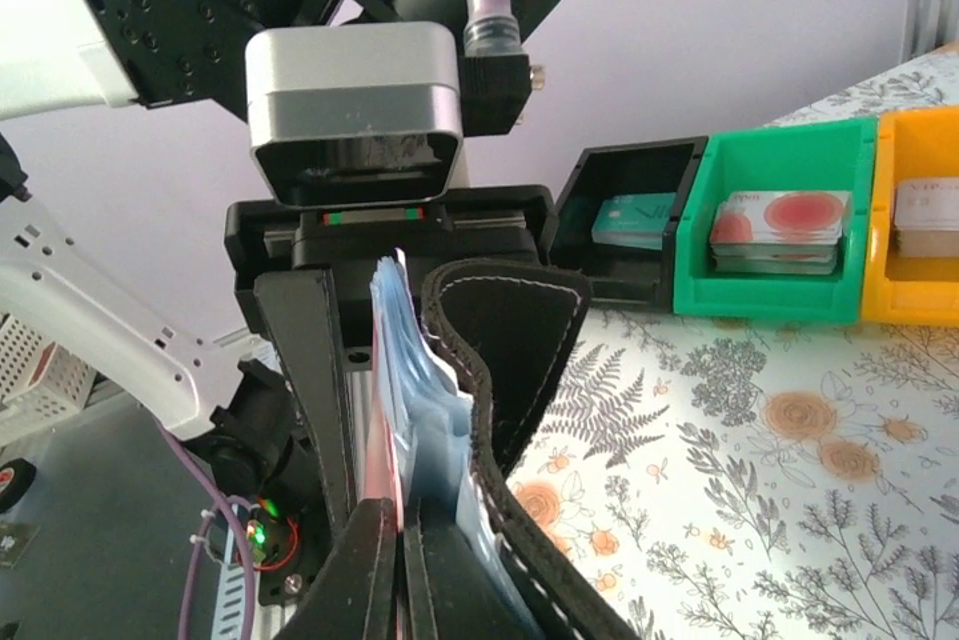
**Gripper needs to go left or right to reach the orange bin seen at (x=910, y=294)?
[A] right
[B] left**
A

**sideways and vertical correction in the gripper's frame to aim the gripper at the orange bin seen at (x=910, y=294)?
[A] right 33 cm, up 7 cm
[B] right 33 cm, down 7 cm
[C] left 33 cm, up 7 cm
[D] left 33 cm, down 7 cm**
B

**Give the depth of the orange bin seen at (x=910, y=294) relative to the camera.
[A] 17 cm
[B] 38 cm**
B

